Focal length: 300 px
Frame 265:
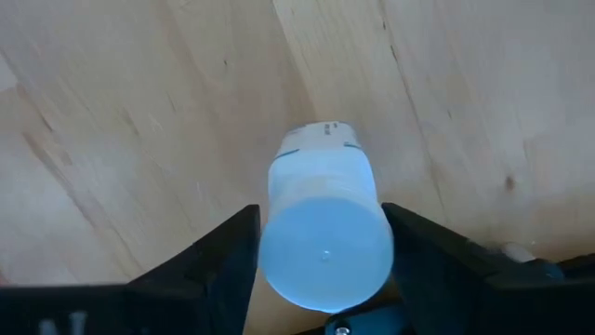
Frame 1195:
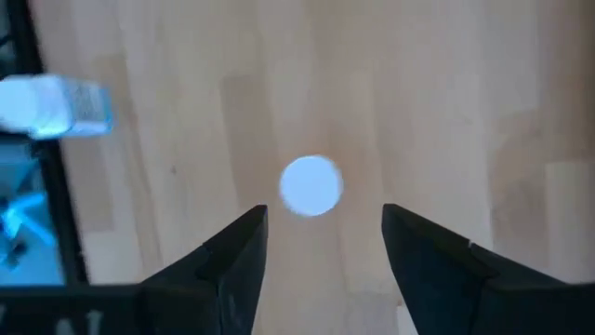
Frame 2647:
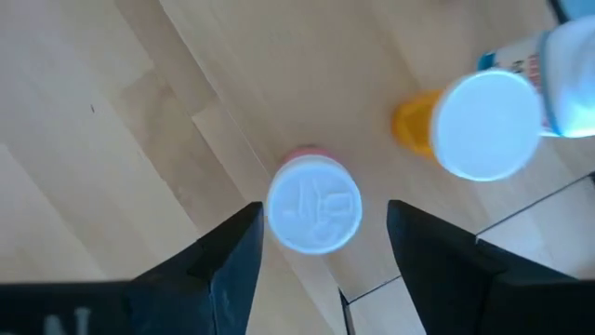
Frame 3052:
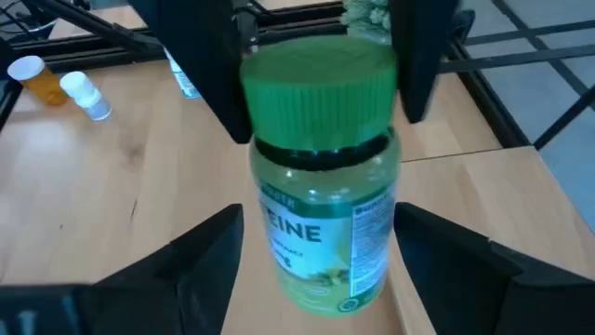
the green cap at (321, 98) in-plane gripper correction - Left: 5 millimeters; up: 46 millimeters.
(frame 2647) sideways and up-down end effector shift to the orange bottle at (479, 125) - Right: 64 millimeters; up: 29 millimeters.
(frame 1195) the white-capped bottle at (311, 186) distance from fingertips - 96 millimeters.
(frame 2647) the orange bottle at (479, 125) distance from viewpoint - 120 millimeters.
